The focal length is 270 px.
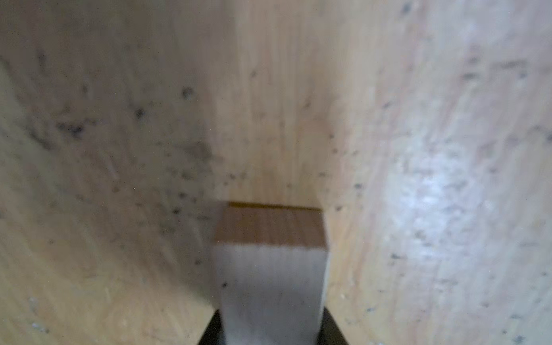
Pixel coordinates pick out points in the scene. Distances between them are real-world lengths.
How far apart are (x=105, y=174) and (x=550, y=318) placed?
137 mm

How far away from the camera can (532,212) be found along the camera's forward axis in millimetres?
67

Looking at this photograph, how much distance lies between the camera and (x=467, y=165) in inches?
2.46

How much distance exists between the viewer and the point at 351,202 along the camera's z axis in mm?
70

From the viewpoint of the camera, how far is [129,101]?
0.062 metres

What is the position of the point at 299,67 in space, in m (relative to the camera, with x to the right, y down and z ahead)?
(0.005, -0.020, 0.055)

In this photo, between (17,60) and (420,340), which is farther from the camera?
(420,340)

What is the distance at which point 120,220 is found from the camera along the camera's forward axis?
0.268 feet

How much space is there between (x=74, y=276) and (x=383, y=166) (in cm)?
11.5

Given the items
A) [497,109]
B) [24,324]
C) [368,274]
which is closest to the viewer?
[497,109]

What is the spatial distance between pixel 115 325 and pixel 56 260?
1.50 inches

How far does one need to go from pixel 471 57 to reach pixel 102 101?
0.080 m

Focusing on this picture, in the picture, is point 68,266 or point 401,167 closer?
point 401,167

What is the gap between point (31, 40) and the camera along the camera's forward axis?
0.057m

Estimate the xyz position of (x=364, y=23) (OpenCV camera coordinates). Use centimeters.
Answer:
(1.6, -2.6, 5.1)

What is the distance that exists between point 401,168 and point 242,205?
0.134ft

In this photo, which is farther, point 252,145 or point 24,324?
point 24,324

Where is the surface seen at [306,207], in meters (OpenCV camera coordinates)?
(0.008, 0.009, 0.072)

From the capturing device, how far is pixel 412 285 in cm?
8.2

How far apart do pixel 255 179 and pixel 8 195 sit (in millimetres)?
82

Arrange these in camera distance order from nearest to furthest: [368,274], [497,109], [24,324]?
[497,109]
[368,274]
[24,324]

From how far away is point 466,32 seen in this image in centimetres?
5.0

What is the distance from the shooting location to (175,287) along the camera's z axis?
95mm
